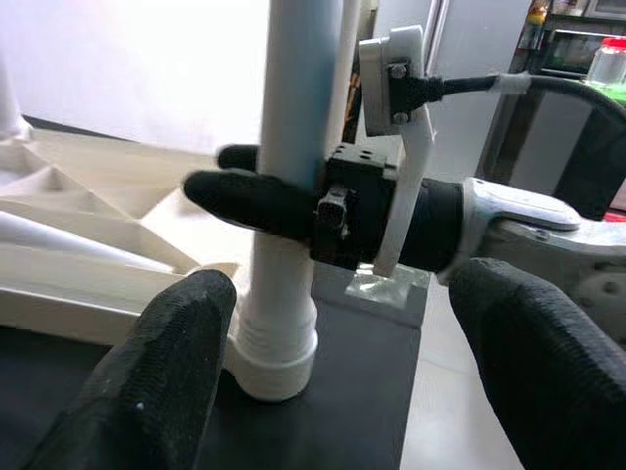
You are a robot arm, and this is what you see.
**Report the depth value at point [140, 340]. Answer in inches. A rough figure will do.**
3 in

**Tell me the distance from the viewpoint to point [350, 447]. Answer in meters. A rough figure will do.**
0.25 m

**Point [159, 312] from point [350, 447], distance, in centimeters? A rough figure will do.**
22 cm

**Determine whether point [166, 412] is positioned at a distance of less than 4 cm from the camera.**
nope

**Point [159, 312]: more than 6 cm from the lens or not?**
yep

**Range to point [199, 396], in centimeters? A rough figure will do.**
7 cm

